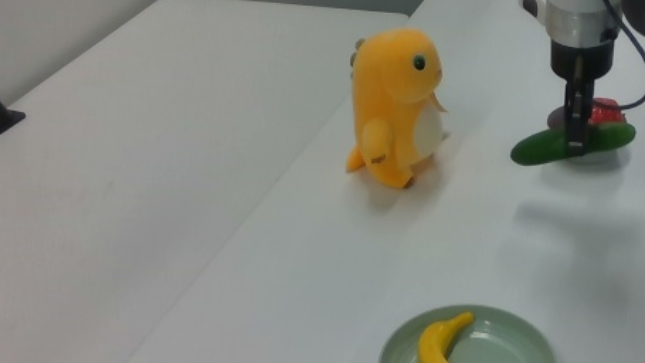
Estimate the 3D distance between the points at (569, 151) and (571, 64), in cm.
14.5
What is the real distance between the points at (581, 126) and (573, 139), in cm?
3.4
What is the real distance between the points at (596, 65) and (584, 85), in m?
0.03
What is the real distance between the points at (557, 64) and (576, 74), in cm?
2.5
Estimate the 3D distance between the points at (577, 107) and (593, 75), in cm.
4.1
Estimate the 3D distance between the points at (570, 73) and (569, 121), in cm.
5.8
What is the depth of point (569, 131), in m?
1.06
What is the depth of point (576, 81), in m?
1.04
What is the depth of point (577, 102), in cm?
104.7
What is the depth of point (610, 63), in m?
1.03
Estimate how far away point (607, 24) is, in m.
0.98
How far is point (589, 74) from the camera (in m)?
1.03
